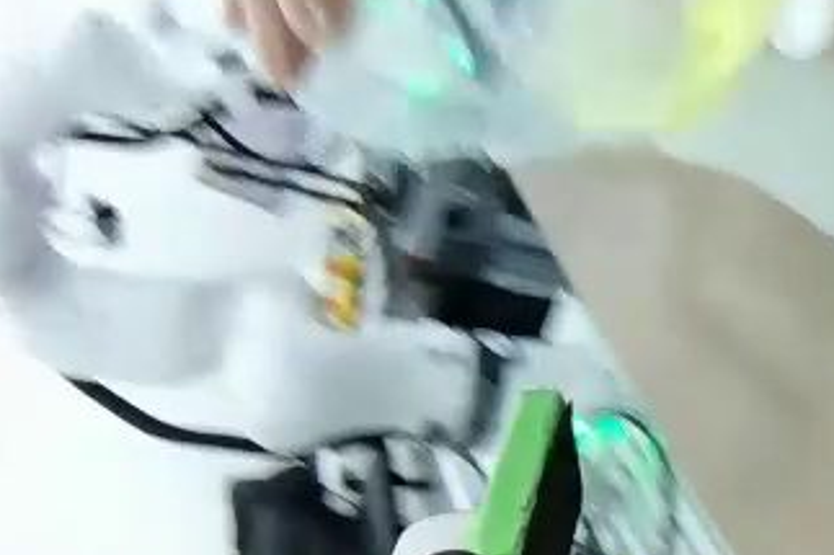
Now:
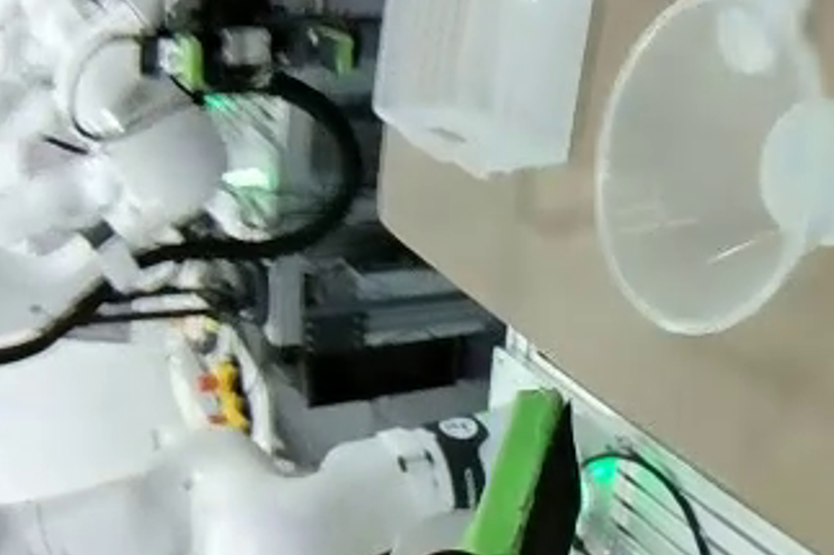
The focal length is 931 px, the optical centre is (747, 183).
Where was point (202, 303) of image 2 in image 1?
[356, 196]
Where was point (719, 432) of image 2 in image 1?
[678, 392]
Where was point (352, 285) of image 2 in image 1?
[496, 223]
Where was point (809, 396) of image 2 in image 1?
[754, 375]
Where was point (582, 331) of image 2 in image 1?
[610, 275]
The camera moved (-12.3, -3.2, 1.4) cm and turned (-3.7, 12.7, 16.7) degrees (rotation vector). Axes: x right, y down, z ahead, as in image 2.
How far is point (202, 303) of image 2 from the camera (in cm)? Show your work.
Match in image 1: (356, 196)
Lens distortion: too large to triangulate
Depth by eye ≈ 197.1 cm
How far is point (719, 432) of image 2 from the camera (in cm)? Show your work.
Match in image 1: (678, 392)
Lens distortion: small
Without the rotation = (678, 392) rotated by (3.7, -12.7, -16.7) degrees = (526, 378)
Disparity in x = 526 − 719 = -193 px
Pixels from centre = 526 − 747 = -221 px
Depth = (focal length × move right − pixels from centre × move ahead) / disparity = (931 × (-12.3) − (-221) × 1.4) / (-193) = (-11451.3 − (-309.4)) / (-193) = -11141.9 / (-193) = 57.7 cm
